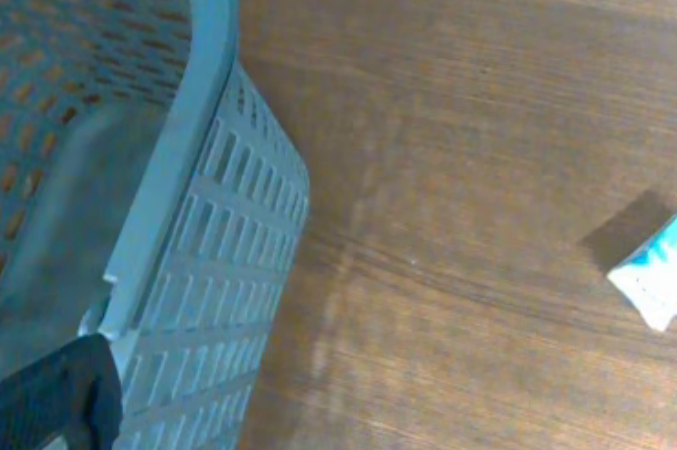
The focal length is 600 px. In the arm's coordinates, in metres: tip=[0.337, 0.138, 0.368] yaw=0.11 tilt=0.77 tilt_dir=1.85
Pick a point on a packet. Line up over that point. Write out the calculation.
Packet: at (672, 264)
Going straight down, the gripper lands at: (487, 344)
Offset right in the image ~ 0.133 m
Offset up in the image ~ 0.057 m
Image right, in the arm's axes = (cos(yaw), sin(yaw)) = (cos(0.11), sin(0.11)) = (0.994, 0.110)
Image up, in the arm's axes = (-sin(yaw), cos(yaw)) = (-0.110, 0.994)
Move = offset right * image right + offset up * image up = 0.133 * (0.994, 0.110) + 0.057 * (-0.110, 0.994) = (0.126, 0.071) m
New position = tip + move = (0.337, 0.138) + (0.126, 0.071) = (0.463, 0.209) m
Distance to move = sqrt(0.126**2 + 0.071**2) = 0.145 m
Lined up to begin with (within 0.02 m)? 0.145 >= 0.02, so no
